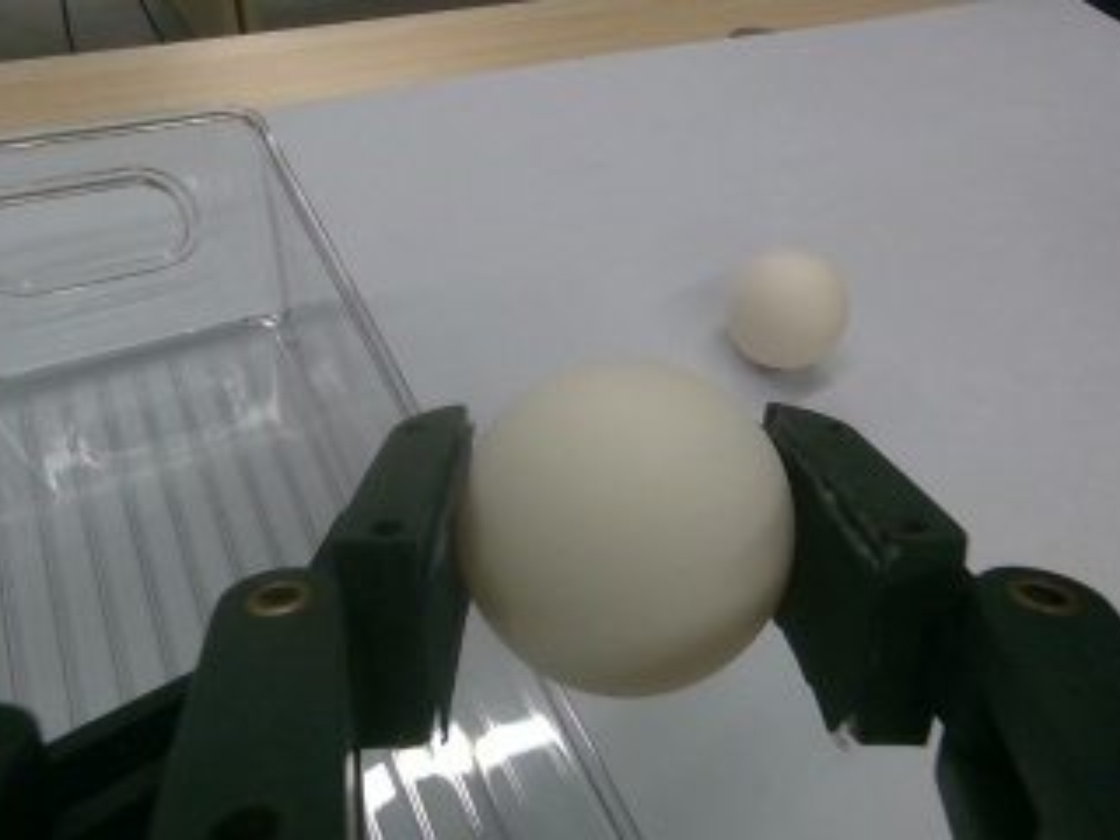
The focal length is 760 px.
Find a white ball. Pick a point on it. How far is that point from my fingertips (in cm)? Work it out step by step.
Where the fingertips would meet: at (607, 470), depth ≈ 11.4 cm
White ball: at (785, 306), depth ≈ 24.2 cm
Forward = object depth − fingertip depth = 24.2 − 11.4 = 12.8 cm
Right of the fingertips ≈ 6.8 cm
Down from the fingertips ≈ -4.4 cm
Total distance = √(forward² + right² + down²) = √(12.8² + 6.8² + (-4.4)²) = 15.1 cm
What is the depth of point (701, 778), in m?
0.182
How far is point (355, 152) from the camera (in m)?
0.308
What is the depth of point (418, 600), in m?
0.073
